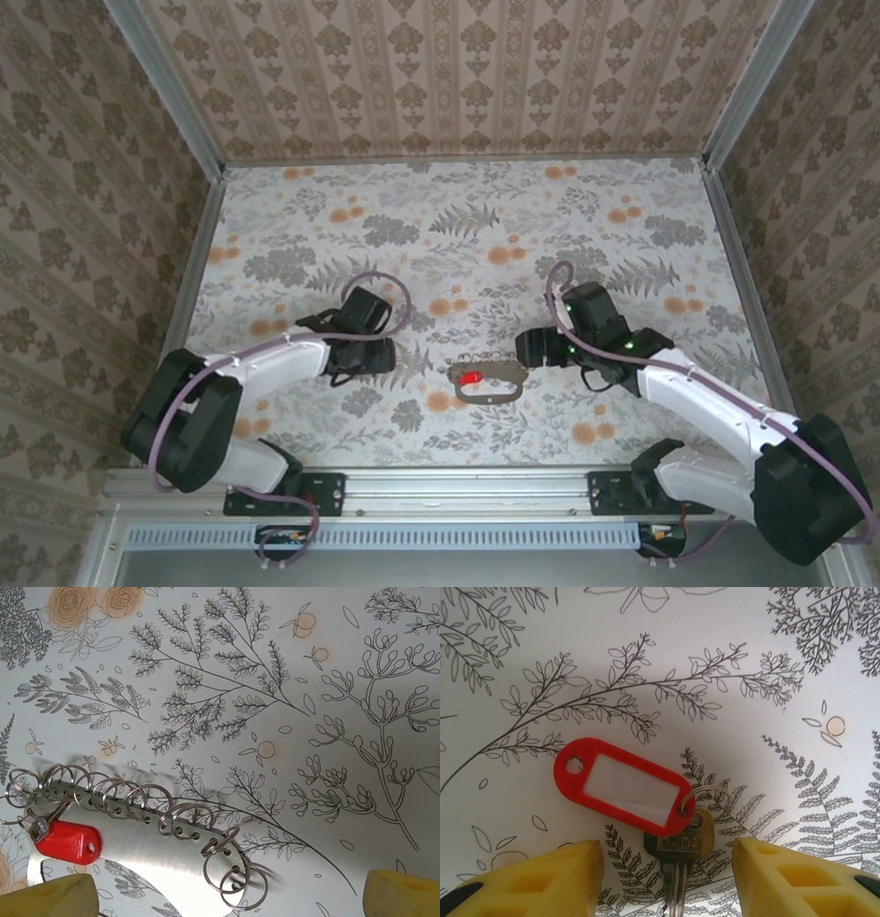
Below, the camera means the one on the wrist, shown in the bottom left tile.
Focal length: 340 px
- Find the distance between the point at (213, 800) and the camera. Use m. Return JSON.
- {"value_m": 0.18}
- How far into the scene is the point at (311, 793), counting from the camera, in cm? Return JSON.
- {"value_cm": 16}
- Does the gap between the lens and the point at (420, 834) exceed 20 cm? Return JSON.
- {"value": false}
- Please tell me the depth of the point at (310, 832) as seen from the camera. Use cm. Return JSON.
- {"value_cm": 16}
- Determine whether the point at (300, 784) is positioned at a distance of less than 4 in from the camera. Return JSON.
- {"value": false}
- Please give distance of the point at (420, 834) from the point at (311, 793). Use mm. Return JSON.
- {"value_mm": 49}
